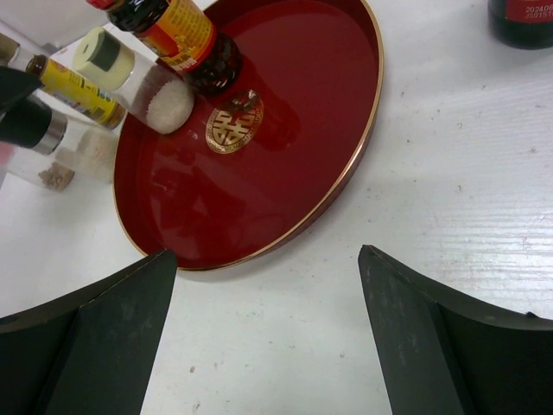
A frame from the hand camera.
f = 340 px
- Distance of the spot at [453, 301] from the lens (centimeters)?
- About 8.3 centimeters
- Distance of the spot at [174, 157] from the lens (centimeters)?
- About 36.3 centimeters
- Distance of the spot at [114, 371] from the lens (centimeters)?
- About 9.3 centimeters
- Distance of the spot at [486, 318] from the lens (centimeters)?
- About 6.9 centimeters
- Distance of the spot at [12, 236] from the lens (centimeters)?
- About 51.4 centimeters
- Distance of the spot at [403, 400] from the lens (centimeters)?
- About 9.8 centimeters
